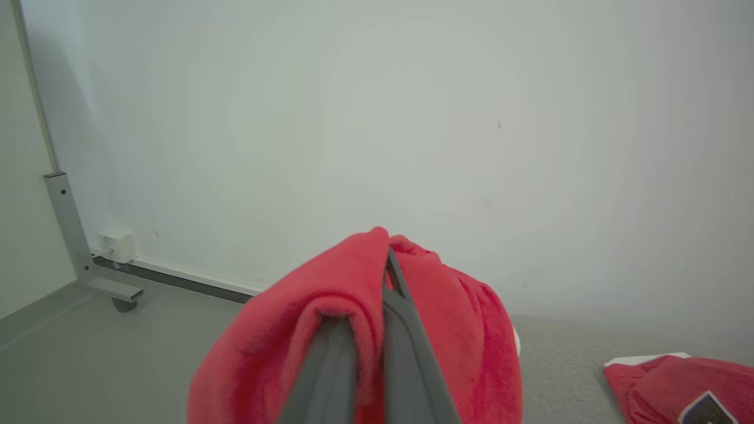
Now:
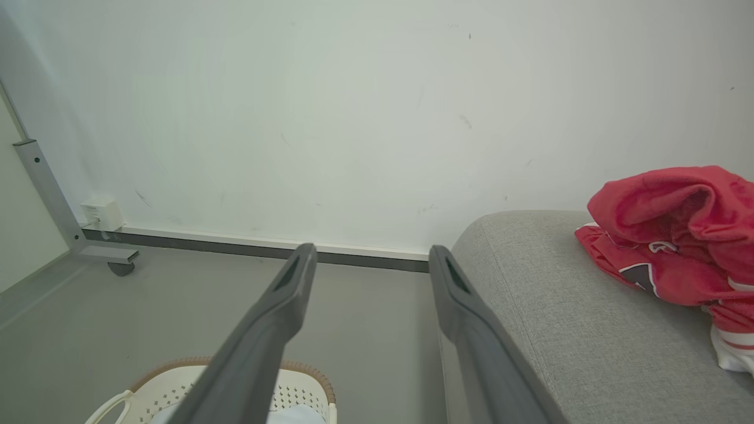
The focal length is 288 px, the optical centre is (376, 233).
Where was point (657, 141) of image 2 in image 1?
[690, 247]
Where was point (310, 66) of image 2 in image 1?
[337, 137]
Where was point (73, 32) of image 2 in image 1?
[118, 76]
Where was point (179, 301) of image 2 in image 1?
[173, 350]
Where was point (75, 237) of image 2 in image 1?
[85, 267]
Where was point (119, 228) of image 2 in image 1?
[130, 261]
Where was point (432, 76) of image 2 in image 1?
[458, 160]
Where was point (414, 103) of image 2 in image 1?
[437, 184]
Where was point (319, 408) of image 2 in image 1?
out of view
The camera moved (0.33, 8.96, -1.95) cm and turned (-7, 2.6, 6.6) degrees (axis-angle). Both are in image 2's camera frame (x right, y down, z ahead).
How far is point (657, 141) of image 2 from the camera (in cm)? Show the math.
Same point in image 1: (690, 247)
Lens distortion: too large to triangulate
Estimated depth ~ 60.2 cm
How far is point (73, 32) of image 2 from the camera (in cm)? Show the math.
Same point in image 1: (118, 76)
Lens distortion: too large to triangulate
Estimated depth ~ 62.2 cm
